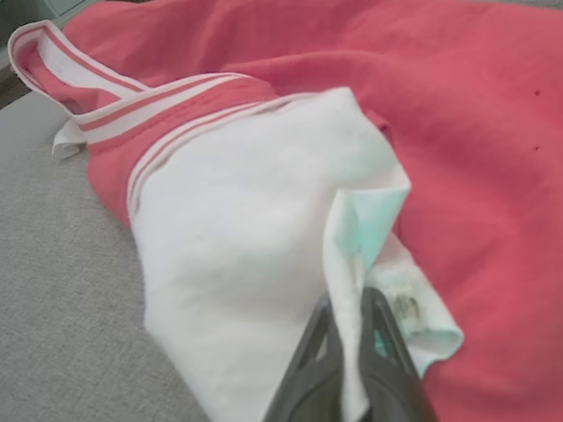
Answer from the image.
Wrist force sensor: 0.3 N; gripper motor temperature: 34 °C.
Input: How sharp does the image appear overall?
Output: Somewhat soft and blurry
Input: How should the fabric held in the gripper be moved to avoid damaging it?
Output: It should be lifted slowly and gently, without pulling hard on the fabric.
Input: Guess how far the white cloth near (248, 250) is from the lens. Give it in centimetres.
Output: About 9.9 centimetres.
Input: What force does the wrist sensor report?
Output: 0.3 N
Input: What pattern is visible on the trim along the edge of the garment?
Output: Red and white stripes
